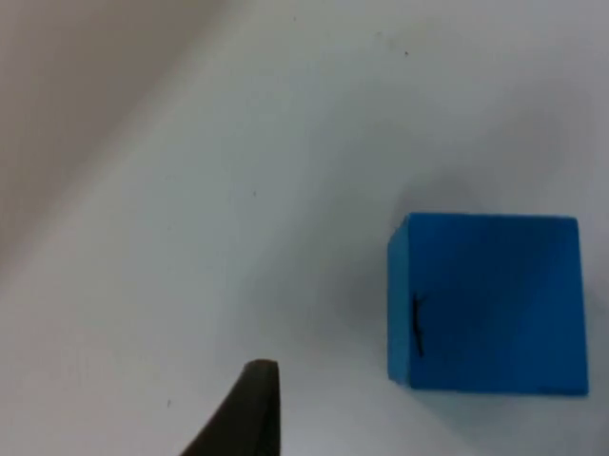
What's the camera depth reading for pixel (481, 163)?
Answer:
Roughly 219 mm.
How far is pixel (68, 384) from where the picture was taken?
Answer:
Approximately 206 mm.
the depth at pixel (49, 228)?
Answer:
The depth is 217 mm.
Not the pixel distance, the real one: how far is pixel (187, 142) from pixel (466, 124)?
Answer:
Best guess: 107 mm.
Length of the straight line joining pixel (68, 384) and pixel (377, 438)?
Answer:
It's about 110 mm.
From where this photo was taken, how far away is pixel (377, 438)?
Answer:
I'd say 201 mm.
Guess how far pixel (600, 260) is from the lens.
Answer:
It's roughly 212 mm from the lens.
